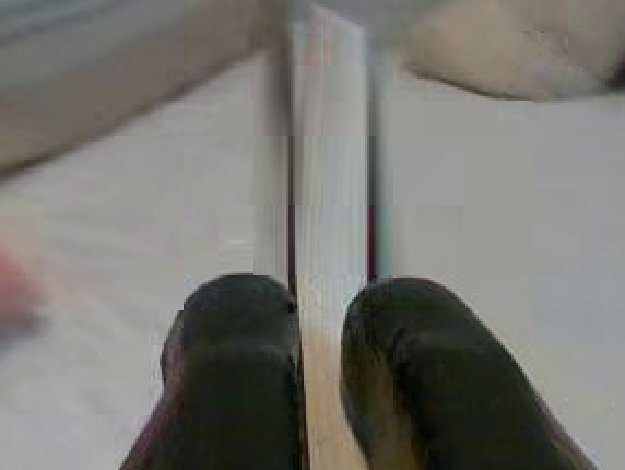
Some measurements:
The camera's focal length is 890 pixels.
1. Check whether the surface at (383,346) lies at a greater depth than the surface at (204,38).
no
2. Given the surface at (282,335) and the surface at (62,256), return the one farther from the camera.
the surface at (62,256)
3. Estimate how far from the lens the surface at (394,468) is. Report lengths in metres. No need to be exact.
roughly 0.08 metres
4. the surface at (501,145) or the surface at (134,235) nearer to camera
the surface at (134,235)
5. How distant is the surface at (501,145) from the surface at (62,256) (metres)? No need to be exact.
roughly 0.45 metres
